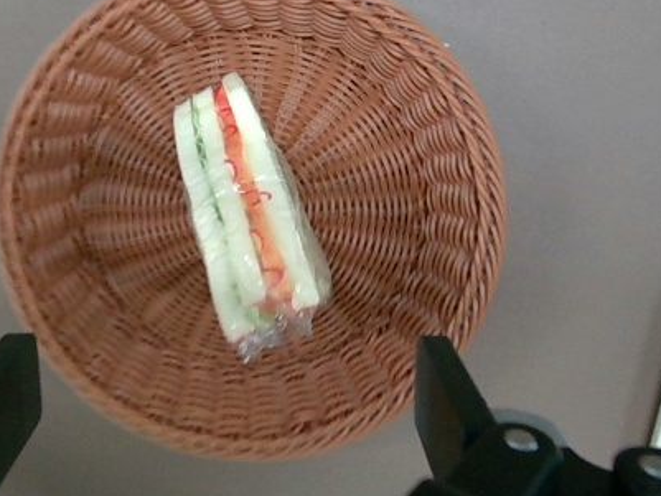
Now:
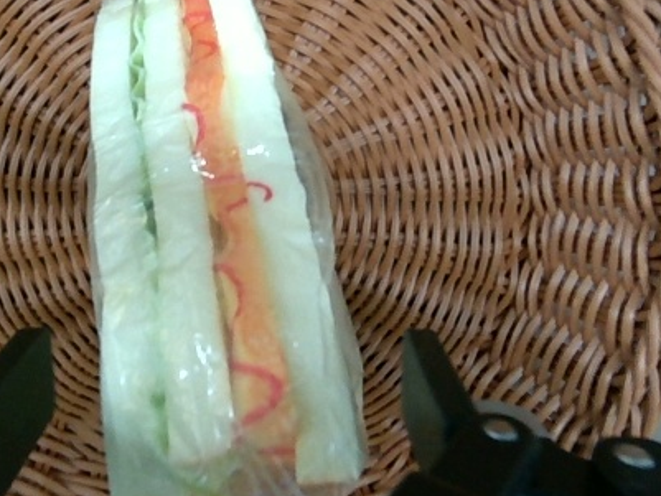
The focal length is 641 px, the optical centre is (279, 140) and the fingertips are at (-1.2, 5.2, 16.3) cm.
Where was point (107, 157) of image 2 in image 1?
[193, 190]
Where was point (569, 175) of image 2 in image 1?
[438, 162]
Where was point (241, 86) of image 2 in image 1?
[251, 147]
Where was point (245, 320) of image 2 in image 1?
[265, 249]
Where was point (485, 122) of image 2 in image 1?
[390, 139]
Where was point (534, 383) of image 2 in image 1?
[437, 279]
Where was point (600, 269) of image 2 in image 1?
[458, 211]
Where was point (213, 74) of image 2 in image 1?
[237, 143]
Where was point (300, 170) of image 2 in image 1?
[282, 183]
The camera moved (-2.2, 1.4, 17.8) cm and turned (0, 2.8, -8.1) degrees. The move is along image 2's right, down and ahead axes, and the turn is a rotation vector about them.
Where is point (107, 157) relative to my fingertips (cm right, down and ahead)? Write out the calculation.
Match in image 1: (193, 190)
Lens distortion: small
Without the rotation = (193, 190) rotated by (0, -2.8, 8.1) degrees = (155, 175)
Shift in x = 155 - 107 = 48 px
Pixels from centre = 155 - 279 = -124 px
Depth = (focal length · move right - pixels from centre · move ahead) / shift = (641 · (-2.2) - (-124) · 17.8) / 48 = (-1410.2 - (-2207.2)) / 48 = 797 / 48 = 16.6 cm
Right of the camera = (x - centre x) · depth / focal length = (107 - 279) · 16.6 / 641 = -4.5 cm
Down from the camera = (y - centre y) · depth / focal length = (157 - 140) · 16.6 / 641 = 0.4 cm
From the fingertips = (right, down, depth) - fingertips = (-4.5, 0.4, 16.6) - (-1.2, 5.2, 16.3) = (-3.3, -4.8, 0.3) cm
Would closing now pinch that exact spot? no
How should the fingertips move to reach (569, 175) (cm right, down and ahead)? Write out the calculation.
Match in image 1: (438, 162)
Lens distortion: small
Without the rotation = (438, 162) rotated by (0, -2.8, 8.1) degrees = (401, 182)
Shift in x = 401 - 569 = -168 px
Pixels from centre = 401 - 279 = 122 px
Depth = (focal length · move right - pixels from centre · move ahead) / shift = (641 · (-2.2) - 122 · 17.8) / (-168) = (-1410.2 - 2171.6) / (-168) = -3581.8 / (-168) = 21.3 cm
Right of the camera = (x - centre x) · depth / focal length = (569 - 279) · 21.3 / 641 = 9.6 cm
Down from the camera = (y - centre y) · depth / focal length = (175 - 140) · 21.3 / 641 = 1.2 cm
From the fingertips = (right, down, depth) - fingertips = (9.6, 1.2, 21.3) - (-1.2, 5.2, 16.3) = (10.8, -4.0, 5.0) cm
Would closing now pinch that exact spot? no
